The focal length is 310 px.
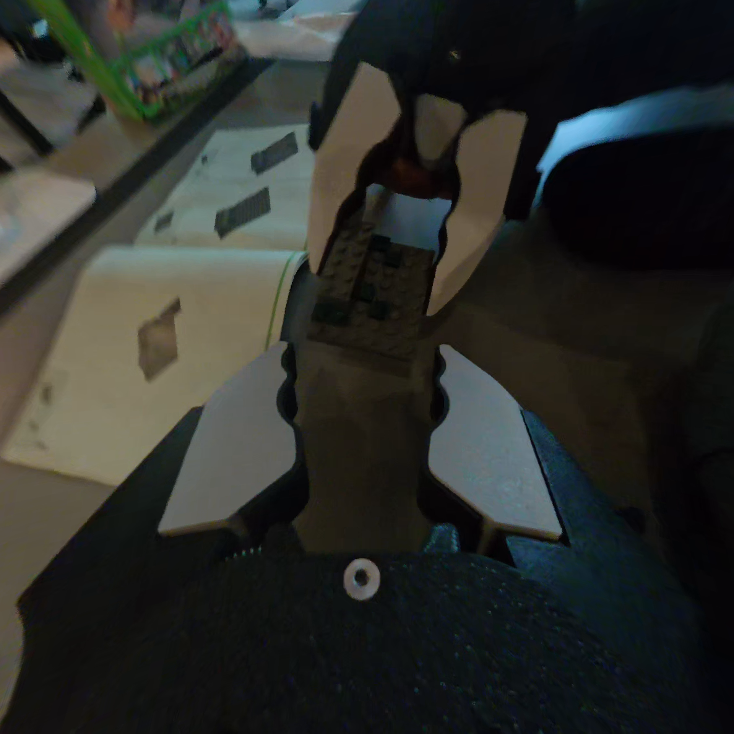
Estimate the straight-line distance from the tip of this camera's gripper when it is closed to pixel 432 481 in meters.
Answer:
0.083

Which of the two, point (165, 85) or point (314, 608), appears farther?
point (165, 85)

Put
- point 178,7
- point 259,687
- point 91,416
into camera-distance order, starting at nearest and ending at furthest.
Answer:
point 259,687, point 91,416, point 178,7

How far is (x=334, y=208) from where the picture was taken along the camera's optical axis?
146mm

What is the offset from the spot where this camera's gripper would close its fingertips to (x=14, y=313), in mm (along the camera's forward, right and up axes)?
(130, -312, 38)

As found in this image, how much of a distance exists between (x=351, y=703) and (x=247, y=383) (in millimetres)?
79

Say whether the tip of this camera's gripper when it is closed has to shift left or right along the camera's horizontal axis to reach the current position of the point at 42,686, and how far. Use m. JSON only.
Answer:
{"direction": "left", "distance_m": 0.042}

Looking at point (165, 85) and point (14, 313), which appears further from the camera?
point (165, 85)

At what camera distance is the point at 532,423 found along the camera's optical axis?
8.6 cm

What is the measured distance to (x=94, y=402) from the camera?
214 millimetres

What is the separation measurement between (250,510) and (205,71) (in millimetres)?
595

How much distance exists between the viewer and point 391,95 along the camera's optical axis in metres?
0.137

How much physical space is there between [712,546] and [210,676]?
0.207 meters

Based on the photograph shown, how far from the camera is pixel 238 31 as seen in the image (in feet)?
1.381

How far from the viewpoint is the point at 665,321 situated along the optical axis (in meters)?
0.191

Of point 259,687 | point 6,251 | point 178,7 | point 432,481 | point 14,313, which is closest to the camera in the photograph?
point 259,687

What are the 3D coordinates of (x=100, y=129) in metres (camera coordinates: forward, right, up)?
(0.422, -0.365, 0.326)

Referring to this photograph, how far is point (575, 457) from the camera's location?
0.163m

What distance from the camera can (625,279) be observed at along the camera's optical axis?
0.682 feet

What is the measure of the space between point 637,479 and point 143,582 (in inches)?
8.01

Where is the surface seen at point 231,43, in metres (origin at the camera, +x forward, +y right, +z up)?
(0.431, -0.190, 0.453)

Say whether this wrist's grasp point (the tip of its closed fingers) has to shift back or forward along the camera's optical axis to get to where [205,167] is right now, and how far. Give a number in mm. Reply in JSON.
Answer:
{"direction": "forward", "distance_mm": 192}

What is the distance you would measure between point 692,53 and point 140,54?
532 mm

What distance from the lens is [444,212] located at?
260 mm

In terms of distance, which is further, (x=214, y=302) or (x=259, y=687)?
(x=214, y=302)

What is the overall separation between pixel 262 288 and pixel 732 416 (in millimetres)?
285

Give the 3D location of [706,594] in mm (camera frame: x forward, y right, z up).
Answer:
(132, 146, -98)
